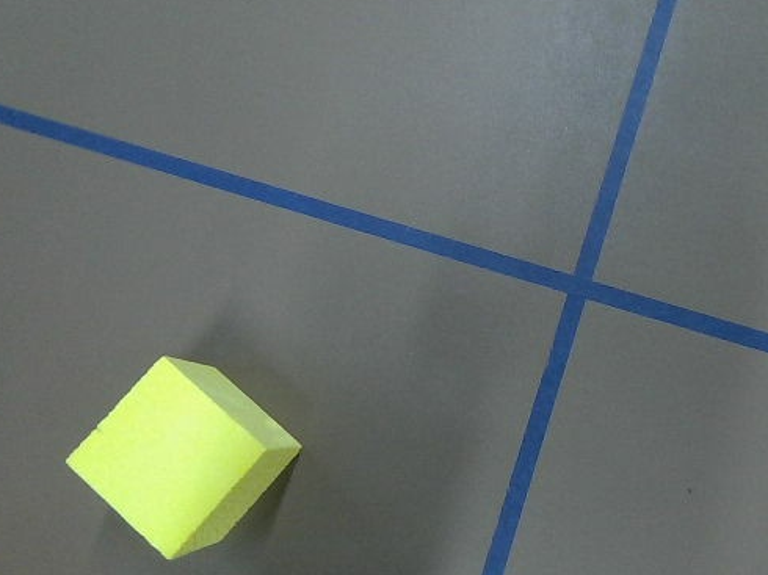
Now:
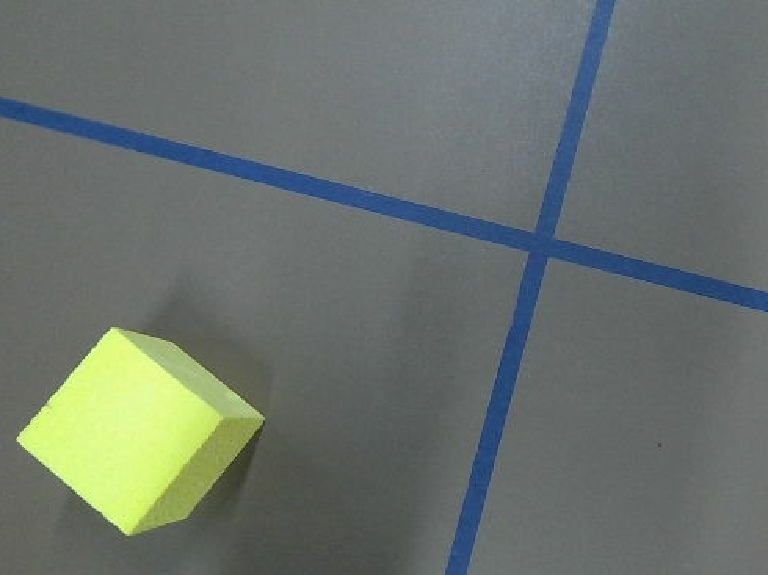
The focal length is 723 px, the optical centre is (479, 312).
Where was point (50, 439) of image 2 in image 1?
[99, 463]
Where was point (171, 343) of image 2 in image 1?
[216, 370]
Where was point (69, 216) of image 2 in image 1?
[122, 240]
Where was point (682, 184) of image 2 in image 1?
[721, 232]
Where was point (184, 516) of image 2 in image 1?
[219, 539]
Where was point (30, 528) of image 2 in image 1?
[70, 543]
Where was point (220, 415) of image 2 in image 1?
[262, 446]
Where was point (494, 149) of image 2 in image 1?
[536, 191]
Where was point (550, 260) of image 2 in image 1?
[588, 302]
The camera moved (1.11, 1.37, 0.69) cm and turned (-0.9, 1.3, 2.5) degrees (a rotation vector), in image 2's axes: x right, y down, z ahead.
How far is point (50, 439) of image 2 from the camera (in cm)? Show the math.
Same point in image 1: (99, 463)
Lens distortion: small
Corrected for the turn = (99, 463) rotated by (0.9, -1.3, -2.5) degrees = (86, 470)
Shift in x = 86 − 50 = 36 px
Pixels from centre = 86 − 479 = -393 px
Depth = (focal length × move right − pixels from centre × move ahead) / shift = (723 × 1.11 − (-393) × 0.69) / 36 = (802.53 − (-271.17)) / 36 = 1073.7 / 36 = 29.8 cm
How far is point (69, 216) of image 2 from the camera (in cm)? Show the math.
Same point in image 1: (122, 240)
Lens distortion: small
Corrected for the turn = (122, 240) rotated by (0.9, -1.3, -2.5) degrees = (98, 244)
Shift in x = 98 − 69 = 29 px
Pixels from centre = 98 − 479 = -381 px
Depth = (focal length × move right − pixels from centre × move ahead) / shift = (723 × 1.11 − (-381) × 0.69) / 29 = (802.53 − (-262.89)) / 29 = 1065.42 / 29 = 36.7 cm
